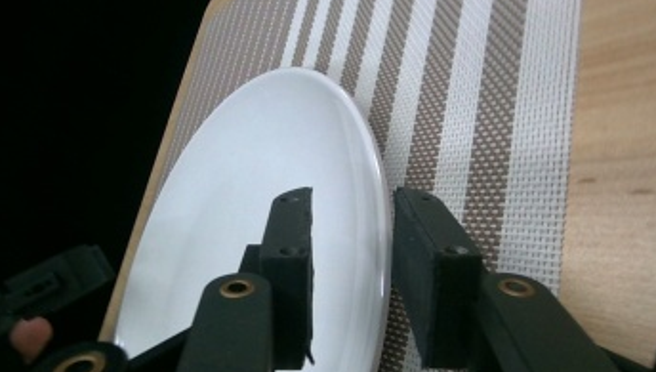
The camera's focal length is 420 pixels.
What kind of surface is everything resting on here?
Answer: A light wooden tabletop
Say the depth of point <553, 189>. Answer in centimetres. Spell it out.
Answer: Ten centimetres
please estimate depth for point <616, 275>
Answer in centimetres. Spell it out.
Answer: Eight centimetres
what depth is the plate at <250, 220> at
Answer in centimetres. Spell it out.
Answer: Twenty centimetres
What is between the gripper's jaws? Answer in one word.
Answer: Plate
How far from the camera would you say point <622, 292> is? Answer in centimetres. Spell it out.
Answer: Eight centimetres
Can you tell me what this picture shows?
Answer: A black gripper has its two jaws on either side of the rim of a white plate, which lies on a brown and white striped placemat on a wooden table.
